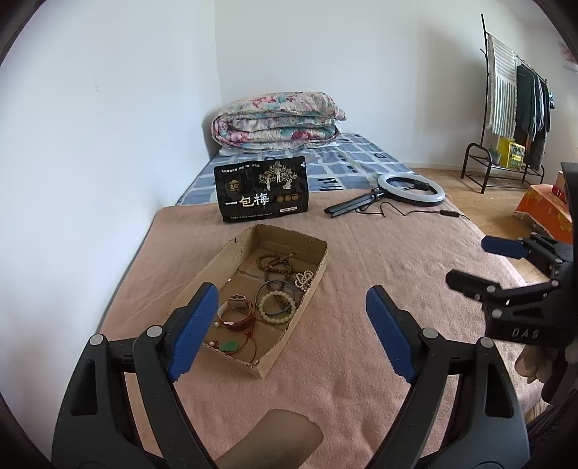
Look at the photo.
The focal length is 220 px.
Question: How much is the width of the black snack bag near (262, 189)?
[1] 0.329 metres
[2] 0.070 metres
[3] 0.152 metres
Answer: [3]

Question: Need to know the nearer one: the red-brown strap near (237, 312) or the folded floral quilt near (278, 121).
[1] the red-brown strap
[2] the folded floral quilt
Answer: [1]

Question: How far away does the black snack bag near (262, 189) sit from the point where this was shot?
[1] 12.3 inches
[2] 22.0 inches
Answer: [2]

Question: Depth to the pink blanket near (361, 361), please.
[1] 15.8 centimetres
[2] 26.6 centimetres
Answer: [2]

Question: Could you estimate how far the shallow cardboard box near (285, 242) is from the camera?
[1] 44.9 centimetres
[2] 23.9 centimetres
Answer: [1]

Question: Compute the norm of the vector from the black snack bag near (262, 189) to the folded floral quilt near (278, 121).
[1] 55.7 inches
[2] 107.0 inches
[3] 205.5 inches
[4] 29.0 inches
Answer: [4]

